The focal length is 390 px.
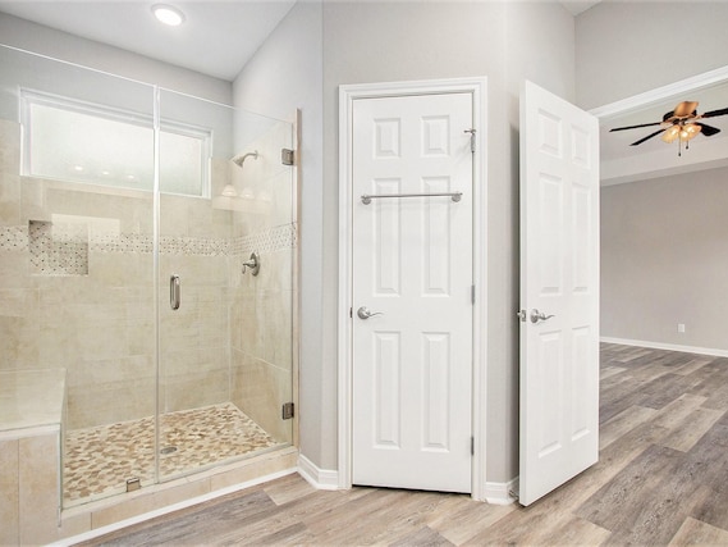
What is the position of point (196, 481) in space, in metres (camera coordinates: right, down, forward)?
(-0.87, 1.08, 2.02)

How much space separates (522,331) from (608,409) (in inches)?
82.3

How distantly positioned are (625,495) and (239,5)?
12.3 ft

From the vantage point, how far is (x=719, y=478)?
218cm

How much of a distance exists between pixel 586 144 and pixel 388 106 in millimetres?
1178

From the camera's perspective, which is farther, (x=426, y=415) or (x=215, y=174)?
(x=215, y=174)

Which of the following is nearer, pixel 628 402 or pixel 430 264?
pixel 430 264

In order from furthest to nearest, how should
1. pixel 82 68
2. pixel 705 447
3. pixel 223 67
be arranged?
1. pixel 223 67
2. pixel 705 447
3. pixel 82 68

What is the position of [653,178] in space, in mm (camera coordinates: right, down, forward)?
(4504, -1474, 5986)

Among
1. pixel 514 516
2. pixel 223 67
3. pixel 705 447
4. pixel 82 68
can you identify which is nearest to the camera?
pixel 514 516

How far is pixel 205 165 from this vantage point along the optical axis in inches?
98.9

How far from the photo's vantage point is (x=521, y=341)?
6.33 ft

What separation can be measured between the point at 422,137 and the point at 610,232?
5.89 metres

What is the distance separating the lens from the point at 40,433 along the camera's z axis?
1.64 meters

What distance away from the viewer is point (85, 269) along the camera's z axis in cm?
232

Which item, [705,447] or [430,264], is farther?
[705,447]

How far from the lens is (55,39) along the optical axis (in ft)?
9.37

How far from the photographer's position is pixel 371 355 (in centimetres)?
208

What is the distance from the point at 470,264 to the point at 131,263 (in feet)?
6.54

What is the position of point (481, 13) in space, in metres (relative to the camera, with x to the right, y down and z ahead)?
(0.61, -1.34, 1.99)

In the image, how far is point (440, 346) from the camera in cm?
202

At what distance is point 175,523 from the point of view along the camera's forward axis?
1.82 meters

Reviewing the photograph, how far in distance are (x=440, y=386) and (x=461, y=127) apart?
1342 mm
